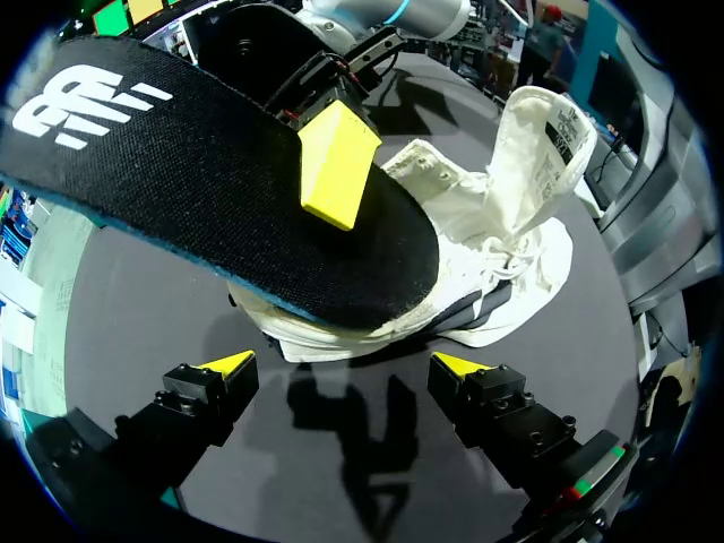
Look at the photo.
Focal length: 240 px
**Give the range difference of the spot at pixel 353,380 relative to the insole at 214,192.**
0.122 m

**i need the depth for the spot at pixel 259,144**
0.061 m

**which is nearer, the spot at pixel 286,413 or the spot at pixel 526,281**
the spot at pixel 526,281

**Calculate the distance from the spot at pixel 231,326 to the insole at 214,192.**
0.177 m

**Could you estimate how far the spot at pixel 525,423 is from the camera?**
0.047 m

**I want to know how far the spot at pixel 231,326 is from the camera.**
0.194 m

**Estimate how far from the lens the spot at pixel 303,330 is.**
0.113 m

